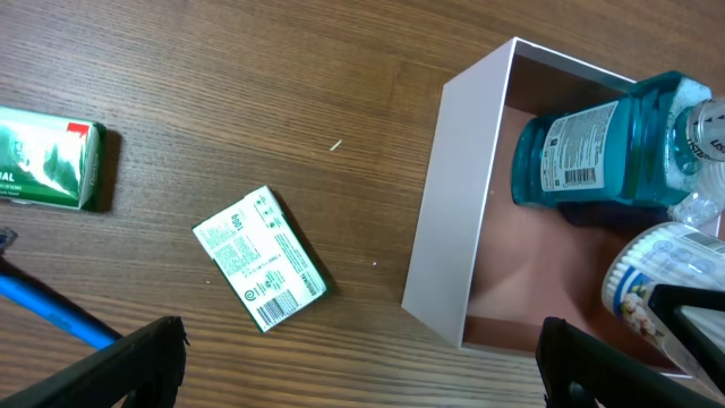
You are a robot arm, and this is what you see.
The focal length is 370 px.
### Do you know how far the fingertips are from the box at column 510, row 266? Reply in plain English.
The box at column 510, row 266 is 26.4 centimetres away.

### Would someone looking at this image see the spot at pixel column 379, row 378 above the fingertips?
No.

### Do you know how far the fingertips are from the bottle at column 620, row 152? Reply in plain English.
The bottle at column 620, row 152 is 21.2 centimetres away.

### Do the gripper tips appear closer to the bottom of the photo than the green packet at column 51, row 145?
Yes.

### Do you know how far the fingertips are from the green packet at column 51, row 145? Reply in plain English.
The green packet at column 51, row 145 is 23.3 centimetres away.

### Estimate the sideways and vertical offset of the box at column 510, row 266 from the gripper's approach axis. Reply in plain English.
Shift 13.0 centimetres right and 11.9 centimetres down.

